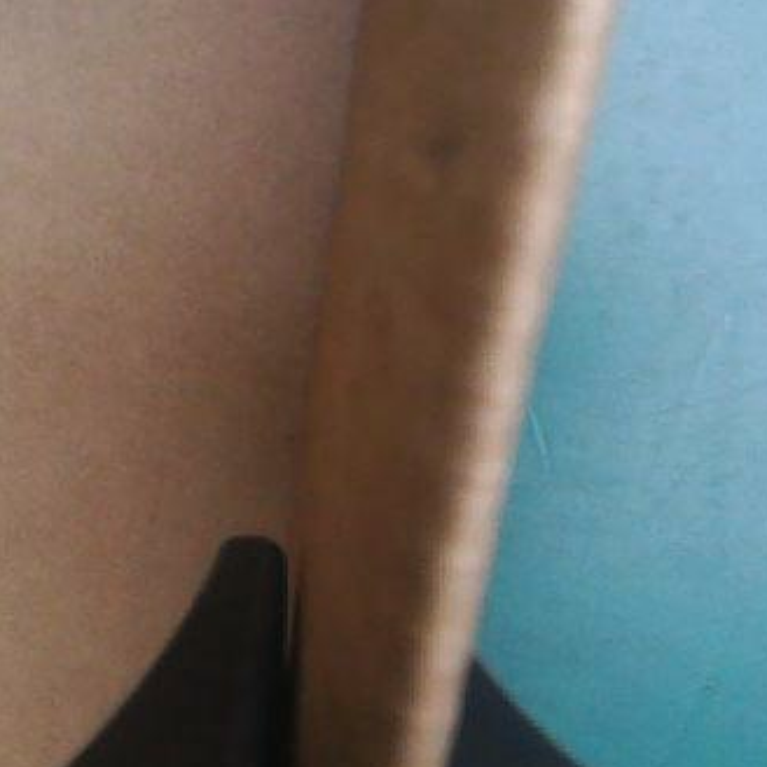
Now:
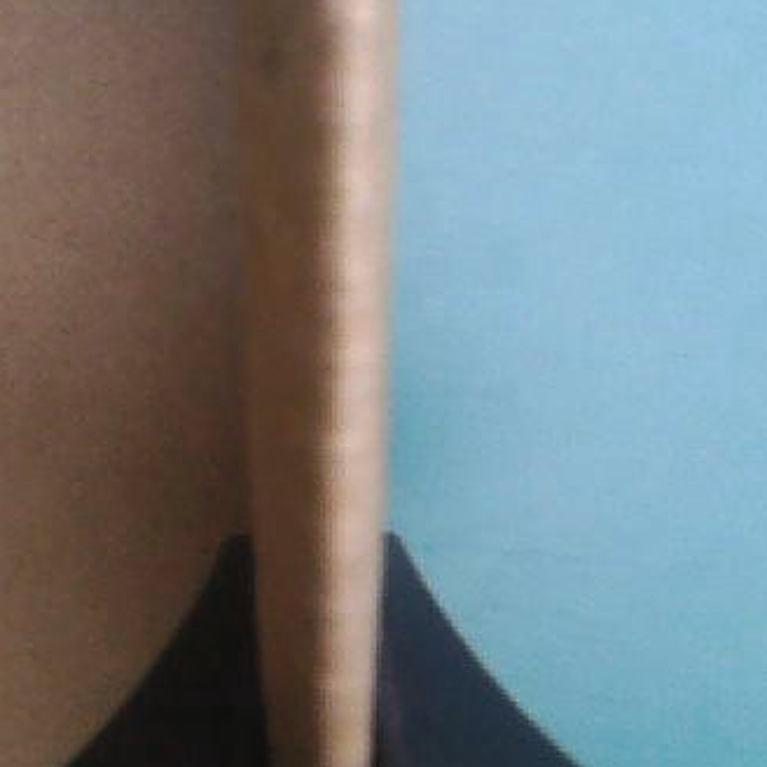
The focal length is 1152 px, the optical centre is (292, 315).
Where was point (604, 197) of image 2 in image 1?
out of view
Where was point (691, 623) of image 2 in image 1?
out of view
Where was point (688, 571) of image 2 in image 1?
out of view
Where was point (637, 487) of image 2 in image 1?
out of view
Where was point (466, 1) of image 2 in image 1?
out of view
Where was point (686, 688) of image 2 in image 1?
out of view
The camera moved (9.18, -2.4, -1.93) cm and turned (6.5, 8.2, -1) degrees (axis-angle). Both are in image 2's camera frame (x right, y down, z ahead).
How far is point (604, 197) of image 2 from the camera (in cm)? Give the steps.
Match in image 1: out of view, so can't triangulate
Depth by eye ≈ 21.8 cm
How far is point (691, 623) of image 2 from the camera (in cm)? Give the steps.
Match in image 1: out of view, so can't triangulate
Depth by eye ≈ 22.6 cm
